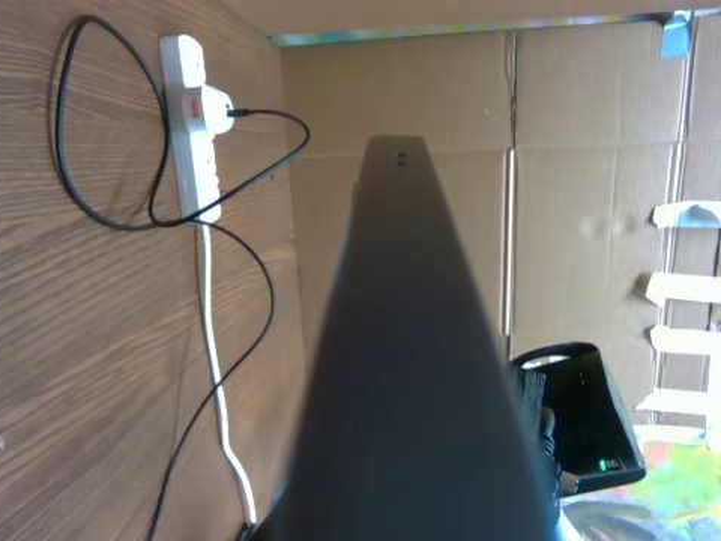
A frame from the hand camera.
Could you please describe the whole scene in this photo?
A long dark gripper part reaches up through the middle of the view, with a wood-grain surface on the left and cardboard panels on the right. A power strip with cables lies on the wood-grain surface. Strips of tape and a black object with a small green light can be seen towards the right.
Checking: how far is point [670, 475] from the red switch at pixel [194, 107]?
119.7 cm
Find the depth of the red switch at pixel [194, 107].
52.9 cm
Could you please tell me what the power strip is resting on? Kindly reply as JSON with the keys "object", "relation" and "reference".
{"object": "power strip", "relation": "on", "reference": "wood-grain surface"}
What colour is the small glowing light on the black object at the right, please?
Green
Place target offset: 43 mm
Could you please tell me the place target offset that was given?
43 mm
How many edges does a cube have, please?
12 edges
Please identify which of point [144, 400] and point [445, 72] is nearest the camera.
point [144, 400]
